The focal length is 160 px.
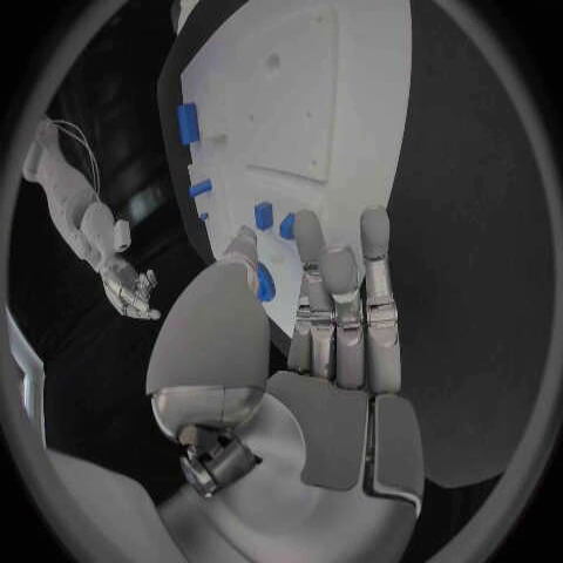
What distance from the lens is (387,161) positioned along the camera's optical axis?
80 millimetres

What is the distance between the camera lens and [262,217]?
0.536 ft

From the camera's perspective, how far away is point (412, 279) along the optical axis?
0.10 metres

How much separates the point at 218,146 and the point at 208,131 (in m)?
0.04

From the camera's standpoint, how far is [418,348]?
122mm

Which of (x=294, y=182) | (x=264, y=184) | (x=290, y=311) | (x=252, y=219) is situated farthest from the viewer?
(x=290, y=311)

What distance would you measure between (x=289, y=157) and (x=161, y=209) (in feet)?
4.58

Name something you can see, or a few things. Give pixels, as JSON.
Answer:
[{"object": "board", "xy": [317, 95]}]

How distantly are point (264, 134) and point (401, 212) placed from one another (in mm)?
132

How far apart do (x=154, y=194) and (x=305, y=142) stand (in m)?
1.33

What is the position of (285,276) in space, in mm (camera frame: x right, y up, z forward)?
(2, 6, 226)

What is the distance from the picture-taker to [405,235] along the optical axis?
9.6 cm

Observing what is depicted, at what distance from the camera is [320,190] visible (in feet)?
0.42

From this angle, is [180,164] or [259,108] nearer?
[259,108]

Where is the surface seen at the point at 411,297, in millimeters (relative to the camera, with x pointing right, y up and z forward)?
(109, -11, 111)

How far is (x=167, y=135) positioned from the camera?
0.38 metres

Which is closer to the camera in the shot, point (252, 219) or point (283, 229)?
point (283, 229)

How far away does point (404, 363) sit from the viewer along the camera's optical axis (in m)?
0.14
